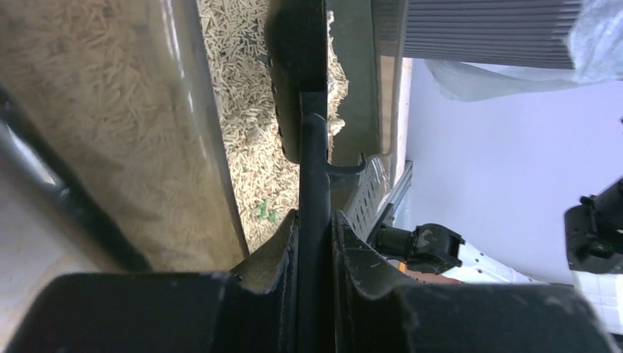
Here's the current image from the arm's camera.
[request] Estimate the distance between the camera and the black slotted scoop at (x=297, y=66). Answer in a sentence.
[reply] Seen from the camera, the black slotted scoop at (x=297, y=66) lies at a depth of 0.139 metres.
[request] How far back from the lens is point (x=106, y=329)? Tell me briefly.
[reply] From the lens, point (x=106, y=329) is about 0.032 metres away.
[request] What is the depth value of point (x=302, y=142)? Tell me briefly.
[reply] The distance between the lens and point (x=302, y=142) is 0.144 metres.
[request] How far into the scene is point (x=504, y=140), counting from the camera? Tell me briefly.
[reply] Point (x=504, y=140) has a depth from the camera of 0.748 metres.
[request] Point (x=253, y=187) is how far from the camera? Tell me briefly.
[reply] Point (x=253, y=187) lies at roughly 0.224 metres from the camera.
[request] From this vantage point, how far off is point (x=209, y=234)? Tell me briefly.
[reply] The depth at point (x=209, y=234) is 0.194 metres.
